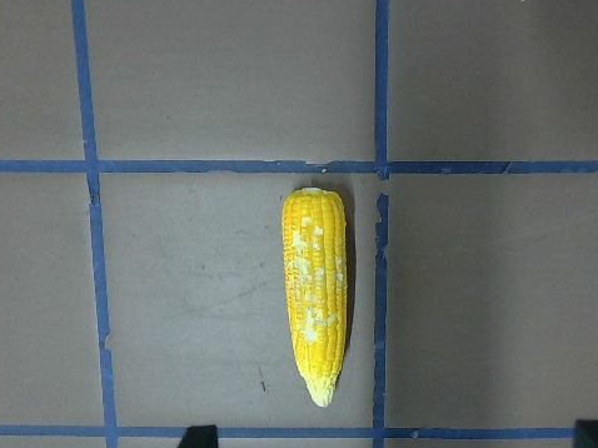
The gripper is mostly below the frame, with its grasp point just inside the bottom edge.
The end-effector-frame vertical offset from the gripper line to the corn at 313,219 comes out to 0.034 m up.
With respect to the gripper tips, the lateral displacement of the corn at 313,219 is 0.038 m left.
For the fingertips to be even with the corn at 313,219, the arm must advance 0.290 m.
